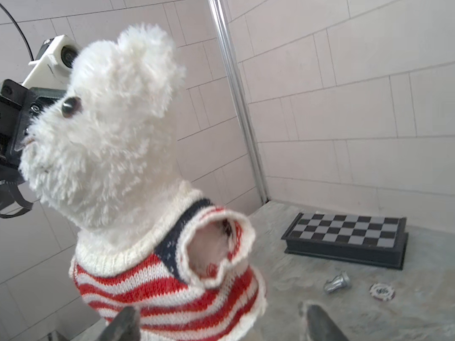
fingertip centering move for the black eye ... 9.1 centimeters to the left; 3.5 centimeters up
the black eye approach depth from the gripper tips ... 12.0 centimeters
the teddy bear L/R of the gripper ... left
